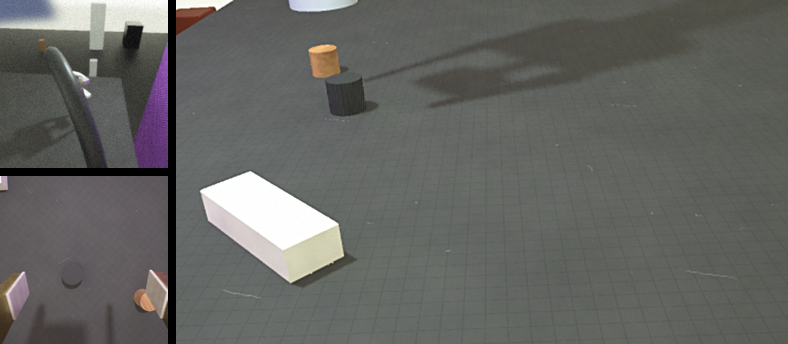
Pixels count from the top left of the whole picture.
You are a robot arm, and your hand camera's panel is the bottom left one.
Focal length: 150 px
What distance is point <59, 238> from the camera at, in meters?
Maybe 0.22 meters.
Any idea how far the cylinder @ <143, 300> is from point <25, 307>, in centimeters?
Roughly 16 centimeters in a straight line.
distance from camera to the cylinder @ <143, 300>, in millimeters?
200 millimeters, roughly.
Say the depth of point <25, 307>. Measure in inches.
Estimated at 9 inches.
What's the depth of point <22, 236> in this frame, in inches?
The camera is 9 inches from point <22, 236>.
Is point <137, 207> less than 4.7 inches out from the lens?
no
